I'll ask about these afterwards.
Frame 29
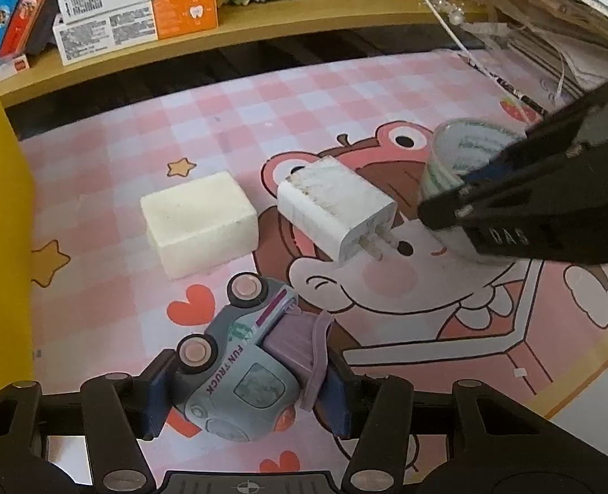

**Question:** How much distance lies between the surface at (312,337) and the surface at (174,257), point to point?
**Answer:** 93 millimeters

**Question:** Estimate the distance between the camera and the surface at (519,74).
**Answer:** 402 millimeters

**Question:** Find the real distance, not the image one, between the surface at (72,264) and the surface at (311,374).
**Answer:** 161 millimeters

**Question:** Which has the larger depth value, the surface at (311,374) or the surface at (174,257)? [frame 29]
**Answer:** the surface at (174,257)

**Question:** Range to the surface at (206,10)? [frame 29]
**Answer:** 325 millimeters

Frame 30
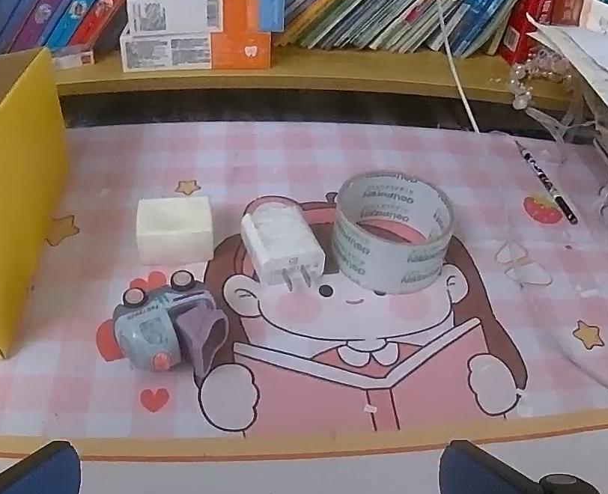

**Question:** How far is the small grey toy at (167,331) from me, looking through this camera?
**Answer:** 297 millimeters

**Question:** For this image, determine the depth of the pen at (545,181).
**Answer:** 494 millimeters

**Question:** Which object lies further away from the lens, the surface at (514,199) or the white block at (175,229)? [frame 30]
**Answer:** the surface at (514,199)

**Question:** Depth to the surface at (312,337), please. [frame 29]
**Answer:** 140 millimeters

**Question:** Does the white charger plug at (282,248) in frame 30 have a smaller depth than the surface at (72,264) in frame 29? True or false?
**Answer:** false

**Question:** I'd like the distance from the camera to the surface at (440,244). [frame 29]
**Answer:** 236 millimeters

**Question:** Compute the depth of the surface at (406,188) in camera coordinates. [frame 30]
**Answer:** 411 millimeters

